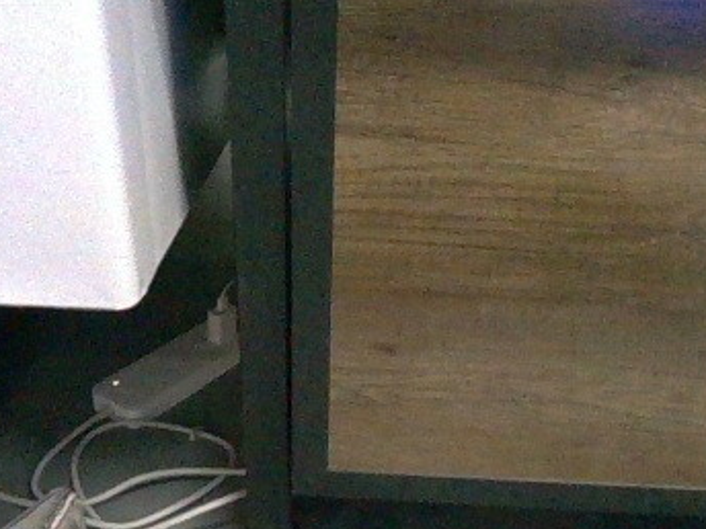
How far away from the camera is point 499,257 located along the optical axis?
601 mm

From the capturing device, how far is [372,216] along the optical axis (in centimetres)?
59.3

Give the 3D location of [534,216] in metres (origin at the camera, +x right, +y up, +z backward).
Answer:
(0.127, 0.033, -0.584)

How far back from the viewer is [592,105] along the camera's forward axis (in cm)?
55.0

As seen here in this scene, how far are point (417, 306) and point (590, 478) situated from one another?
0.740 feet

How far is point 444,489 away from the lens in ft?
2.337

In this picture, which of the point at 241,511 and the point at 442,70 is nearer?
the point at 442,70

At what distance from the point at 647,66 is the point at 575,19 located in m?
0.056

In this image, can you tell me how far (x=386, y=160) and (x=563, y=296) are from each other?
16.7 cm

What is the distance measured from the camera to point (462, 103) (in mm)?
555

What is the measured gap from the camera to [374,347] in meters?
0.647

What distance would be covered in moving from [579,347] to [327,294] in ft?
0.652

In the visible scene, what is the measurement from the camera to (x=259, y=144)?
0.565m

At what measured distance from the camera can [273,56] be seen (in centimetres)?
53.9

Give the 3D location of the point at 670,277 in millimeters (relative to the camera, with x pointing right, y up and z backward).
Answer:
(230, -10, -600)

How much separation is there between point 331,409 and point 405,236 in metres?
0.174

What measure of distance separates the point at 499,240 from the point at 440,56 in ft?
0.447

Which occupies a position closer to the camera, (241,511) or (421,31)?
(421,31)

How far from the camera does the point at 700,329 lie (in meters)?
0.618

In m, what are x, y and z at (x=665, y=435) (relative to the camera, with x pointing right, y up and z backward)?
(0.256, -0.140, -0.664)
